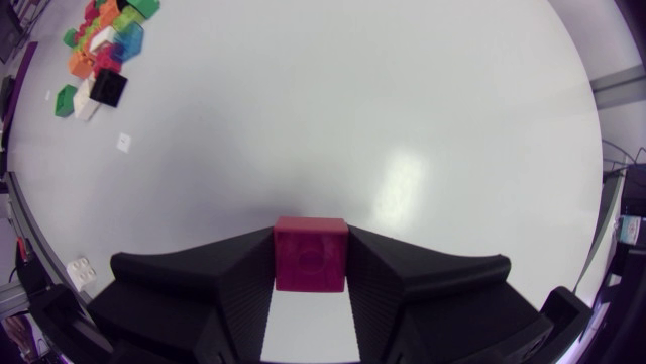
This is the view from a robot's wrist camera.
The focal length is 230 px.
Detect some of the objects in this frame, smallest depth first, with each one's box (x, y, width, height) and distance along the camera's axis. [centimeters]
1. black block: [111, 228, 164, 133], 4.9 cm
2. black block: [346, 226, 165, 136], 5.1 cm
3. red block: [274, 216, 75, 76], 9.0 cm
4. small white square: [117, 133, 14, 20], 15.8 cm

